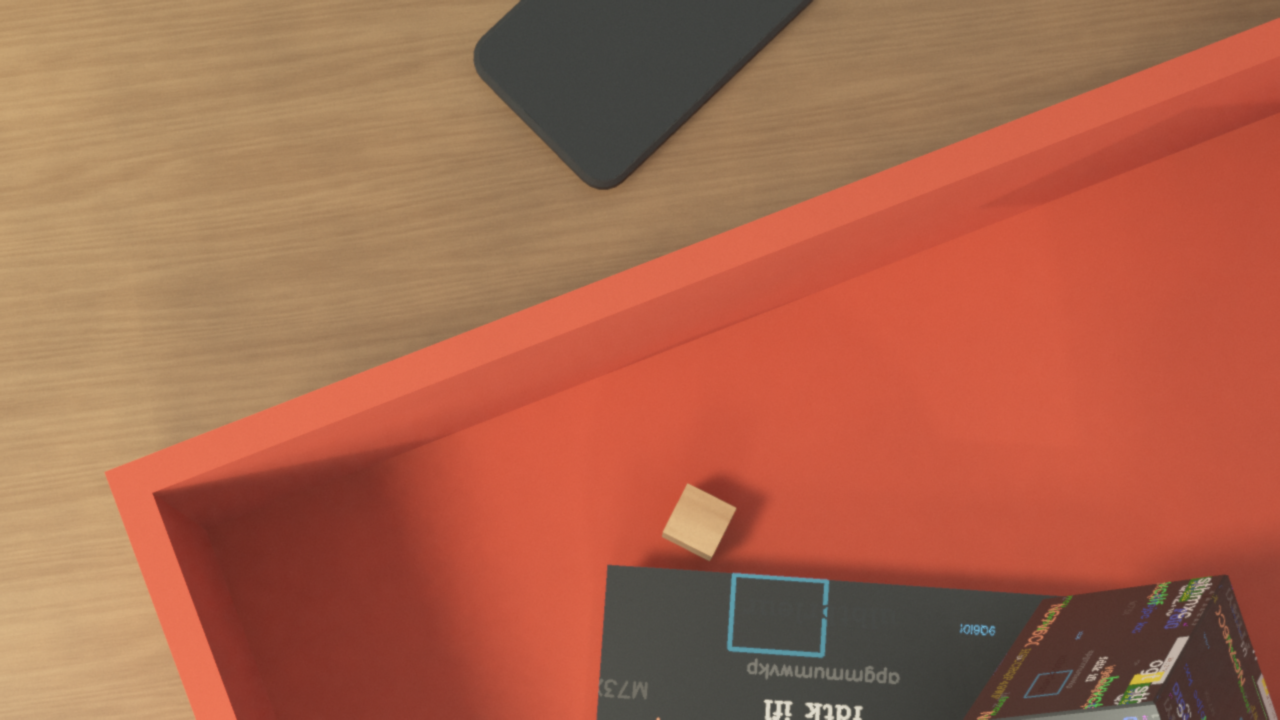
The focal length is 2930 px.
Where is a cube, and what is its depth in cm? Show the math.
Pixel: (698, 522)
Endpoints: (685, 548), (711, 496)
Size in the image = sqrt((711 - 685)^2 + (548 - 496)^2) = 58 px
Real size ≈ 1.9 cm
Distance = focal length * real size / size in the image = 2930 * 1.9 / 58 = 96.0 cm
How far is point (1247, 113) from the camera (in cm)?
96.8
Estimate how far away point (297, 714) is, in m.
0.961
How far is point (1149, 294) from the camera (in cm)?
98.5
